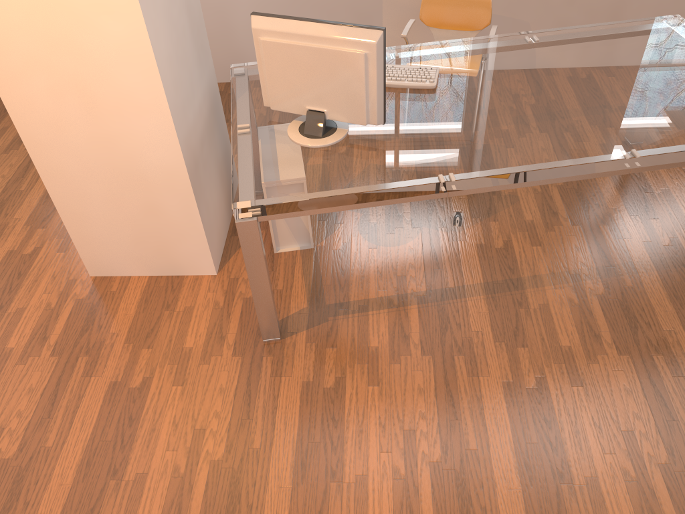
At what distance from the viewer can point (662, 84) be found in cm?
249

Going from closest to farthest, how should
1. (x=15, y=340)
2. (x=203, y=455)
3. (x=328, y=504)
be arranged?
(x=328, y=504)
(x=203, y=455)
(x=15, y=340)

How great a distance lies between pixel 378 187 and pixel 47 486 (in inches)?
63.1

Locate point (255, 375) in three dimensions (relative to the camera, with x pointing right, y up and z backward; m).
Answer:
(-0.36, -0.49, -2.44)

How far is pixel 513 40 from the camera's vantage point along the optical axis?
9.34 ft

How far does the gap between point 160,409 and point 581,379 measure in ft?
5.49

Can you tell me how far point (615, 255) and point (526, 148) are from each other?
37.9 inches

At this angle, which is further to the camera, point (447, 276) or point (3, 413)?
point (447, 276)

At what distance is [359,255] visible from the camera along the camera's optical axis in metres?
2.91

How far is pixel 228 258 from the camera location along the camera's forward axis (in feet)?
9.67

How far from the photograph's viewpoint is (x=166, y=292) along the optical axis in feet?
9.20

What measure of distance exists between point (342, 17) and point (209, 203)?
1.86m

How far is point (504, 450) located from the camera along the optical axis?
2.16 m

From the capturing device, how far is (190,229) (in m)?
2.67

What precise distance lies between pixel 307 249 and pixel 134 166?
3.04 feet

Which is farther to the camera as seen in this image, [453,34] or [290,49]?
[453,34]

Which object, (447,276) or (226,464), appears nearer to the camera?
(226,464)

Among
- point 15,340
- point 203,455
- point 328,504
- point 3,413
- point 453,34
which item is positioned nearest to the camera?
point 328,504

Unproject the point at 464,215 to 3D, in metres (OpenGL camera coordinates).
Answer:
(0.64, 0.22, -3.09)

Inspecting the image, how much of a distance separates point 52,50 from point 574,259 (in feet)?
7.78

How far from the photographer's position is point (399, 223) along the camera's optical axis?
3071 millimetres

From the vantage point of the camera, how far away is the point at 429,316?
2.62 m

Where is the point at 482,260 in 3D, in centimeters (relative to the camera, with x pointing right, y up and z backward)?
(67, -2, -285)
